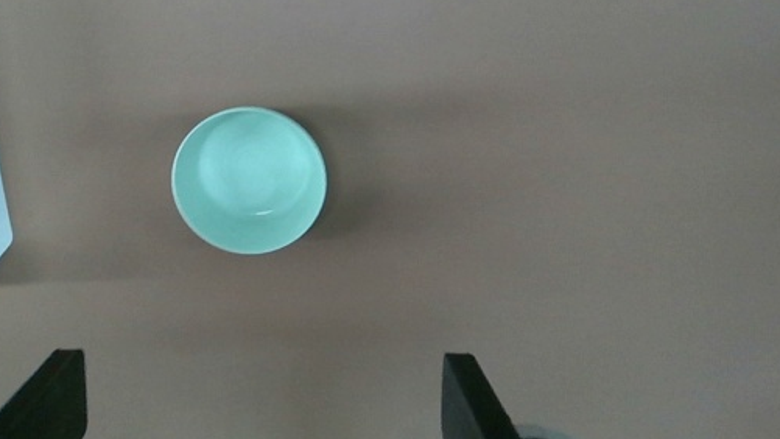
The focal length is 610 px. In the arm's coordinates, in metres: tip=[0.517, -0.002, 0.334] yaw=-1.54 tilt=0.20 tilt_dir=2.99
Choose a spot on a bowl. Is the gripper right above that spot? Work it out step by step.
Bowl: pixel (249, 182)
Spot straight below the gripper: (307, 90)
Gap right in the picture ≈ -0.050 m
Gap up in the picture ≈ -0.079 m
Picture right, in the arm's axes = (cos(yaw), sin(yaw)) = (cos(-1.54), sin(-1.54)) = (0.031, -1.000)
Picture up, in the arm's axes = (-sin(yaw), cos(yaw)) = (1.000, 0.031)
Move = gap right * picture right + gap up * picture up = -0.050 * (0.031, -1.000) + (-0.079) * (1.000, 0.031) = (-0.081, 0.048) m
New position = tip + move = (0.517, -0.002) + (-0.081, 0.048) = (0.436, 0.046) m
Length of the move = sqrt((-0.081)^2 + 0.048^2) = 0.094 m
Lined up (within 0.02 m)? 0.094 >= 0.02, so no
